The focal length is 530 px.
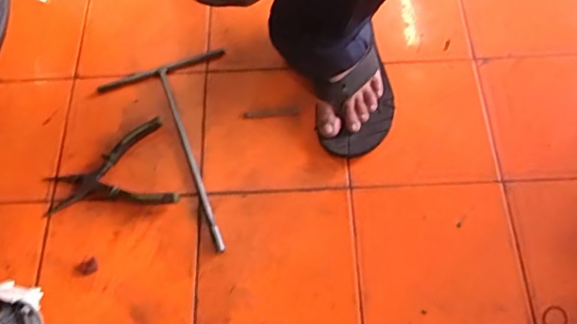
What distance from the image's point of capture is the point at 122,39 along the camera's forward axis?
0.85 metres

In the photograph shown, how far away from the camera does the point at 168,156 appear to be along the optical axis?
74.9 centimetres

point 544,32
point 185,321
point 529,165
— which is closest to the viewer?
point 185,321

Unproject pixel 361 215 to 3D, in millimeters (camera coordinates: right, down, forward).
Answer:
(97, 71, 706)

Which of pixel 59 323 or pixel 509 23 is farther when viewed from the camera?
pixel 509 23

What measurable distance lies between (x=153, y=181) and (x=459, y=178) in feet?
1.38

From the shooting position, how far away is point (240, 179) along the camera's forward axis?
0.73m

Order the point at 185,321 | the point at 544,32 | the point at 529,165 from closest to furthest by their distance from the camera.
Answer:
the point at 185,321, the point at 529,165, the point at 544,32

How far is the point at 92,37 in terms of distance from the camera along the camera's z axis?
0.86 metres

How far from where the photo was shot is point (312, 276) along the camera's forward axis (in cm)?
67.1

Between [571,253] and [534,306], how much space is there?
0.307ft

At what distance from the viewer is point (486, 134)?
29.75 inches

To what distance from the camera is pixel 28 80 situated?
82.8cm

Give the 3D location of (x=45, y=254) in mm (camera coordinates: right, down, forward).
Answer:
(-316, 121, 690)

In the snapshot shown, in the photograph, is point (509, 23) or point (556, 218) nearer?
point (556, 218)

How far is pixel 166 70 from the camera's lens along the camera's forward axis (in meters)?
0.81

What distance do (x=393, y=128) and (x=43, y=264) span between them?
1.657 ft

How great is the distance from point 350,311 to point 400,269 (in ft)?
0.27

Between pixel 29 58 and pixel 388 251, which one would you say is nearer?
pixel 388 251

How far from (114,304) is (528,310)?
19.97 inches

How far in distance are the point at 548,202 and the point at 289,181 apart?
1.143 ft

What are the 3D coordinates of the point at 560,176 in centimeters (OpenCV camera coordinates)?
(37.6, 2.0, 73.4)

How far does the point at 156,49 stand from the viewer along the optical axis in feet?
2.76
